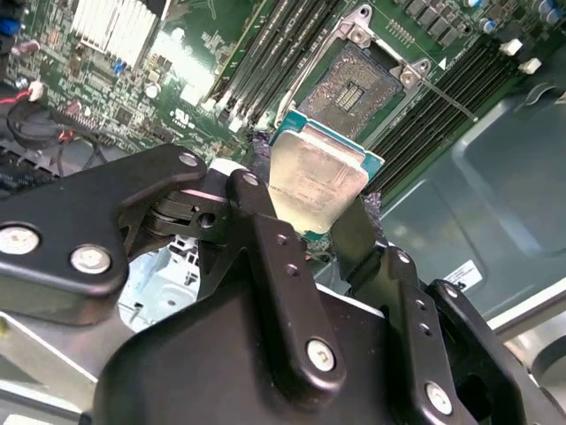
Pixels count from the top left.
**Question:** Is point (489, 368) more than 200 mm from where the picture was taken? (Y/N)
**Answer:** N.

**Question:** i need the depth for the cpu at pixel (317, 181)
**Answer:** Around 147 mm.

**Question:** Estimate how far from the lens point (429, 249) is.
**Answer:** I'd say 242 mm.

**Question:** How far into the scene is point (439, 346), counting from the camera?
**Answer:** Roughly 82 mm.

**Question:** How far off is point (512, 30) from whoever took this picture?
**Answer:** That's 220 mm.

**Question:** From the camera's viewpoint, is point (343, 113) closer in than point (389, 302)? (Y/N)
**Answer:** N.

